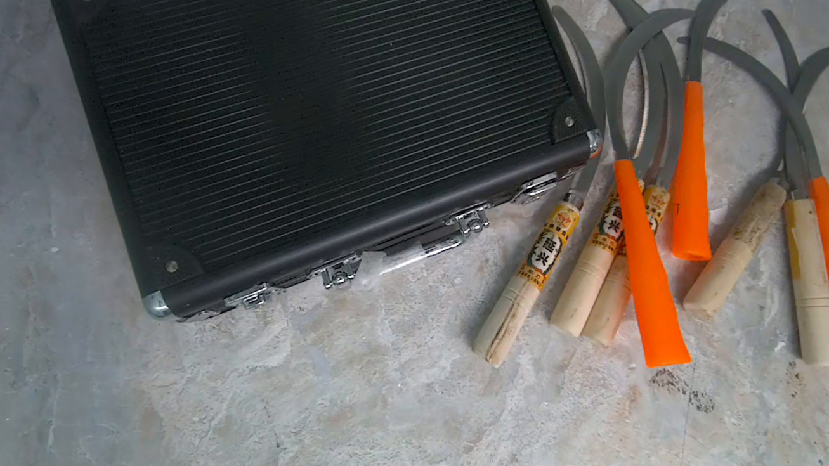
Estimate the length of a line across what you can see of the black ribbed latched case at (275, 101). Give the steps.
Physical size ≈ 29.0 cm
Edges: (99, 155), (551, 18)
Apparent size = √((551 - 99)² + (155 - 18)²) = 472 px
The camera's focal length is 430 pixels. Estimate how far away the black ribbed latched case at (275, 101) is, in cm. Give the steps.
Distance from the camera = focal length · physical size / apparent size = 430 · 29.0 / 472 = 26.4 cm
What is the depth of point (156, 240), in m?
0.24
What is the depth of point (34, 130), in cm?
29.8
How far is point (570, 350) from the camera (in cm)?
33.0
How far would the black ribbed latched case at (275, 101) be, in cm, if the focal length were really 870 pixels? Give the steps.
Distance from the camera = focal length · physical size / apparent size = 870 · 29.0 / 472 = 53.5 cm
